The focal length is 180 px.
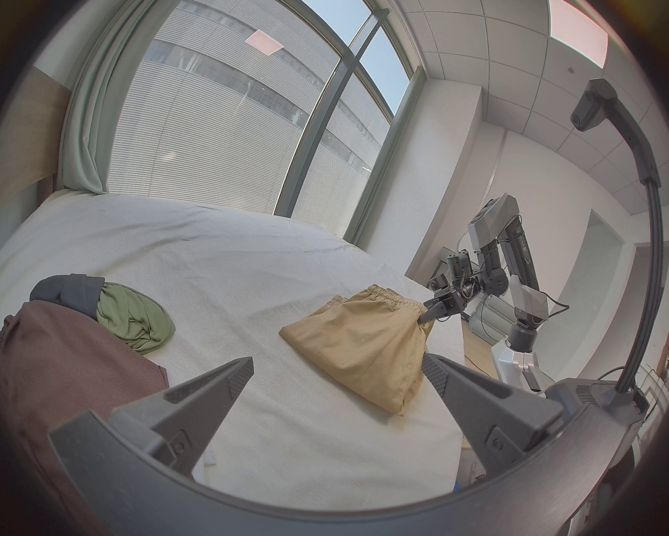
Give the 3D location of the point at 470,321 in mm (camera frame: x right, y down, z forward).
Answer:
(1858, 737, 2058)

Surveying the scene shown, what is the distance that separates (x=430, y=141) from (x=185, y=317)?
2573mm

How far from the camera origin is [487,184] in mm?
1948

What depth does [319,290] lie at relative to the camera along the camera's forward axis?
1.770 feet

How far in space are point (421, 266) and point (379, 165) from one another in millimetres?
1562

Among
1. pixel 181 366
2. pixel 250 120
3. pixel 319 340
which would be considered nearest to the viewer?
pixel 181 366

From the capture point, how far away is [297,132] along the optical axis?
4.149 feet

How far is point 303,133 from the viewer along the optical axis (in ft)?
4.250

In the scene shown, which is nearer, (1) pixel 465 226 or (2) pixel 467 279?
(2) pixel 467 279

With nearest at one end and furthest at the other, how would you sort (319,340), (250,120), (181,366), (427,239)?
(181,366) < (319,340) < (250,120) < (427,239)

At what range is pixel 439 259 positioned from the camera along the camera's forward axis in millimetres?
2365

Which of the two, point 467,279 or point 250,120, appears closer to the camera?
point 467,279

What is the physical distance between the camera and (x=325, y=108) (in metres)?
1.183

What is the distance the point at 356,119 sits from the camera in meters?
1.518

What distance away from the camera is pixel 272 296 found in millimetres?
420

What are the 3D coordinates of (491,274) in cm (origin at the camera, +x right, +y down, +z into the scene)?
(34.4, 1.3, 31.7)

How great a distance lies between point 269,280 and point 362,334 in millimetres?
290

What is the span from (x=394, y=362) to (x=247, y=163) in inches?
57.40

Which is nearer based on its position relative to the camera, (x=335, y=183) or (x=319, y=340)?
(x=319, y=340)

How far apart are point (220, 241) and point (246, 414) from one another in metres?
0.550

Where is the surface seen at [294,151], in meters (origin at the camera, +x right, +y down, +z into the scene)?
(-0.338, -0.982, 1.346)

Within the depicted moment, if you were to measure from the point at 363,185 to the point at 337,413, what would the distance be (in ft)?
7.554

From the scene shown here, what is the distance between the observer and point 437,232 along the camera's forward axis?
2.392 m
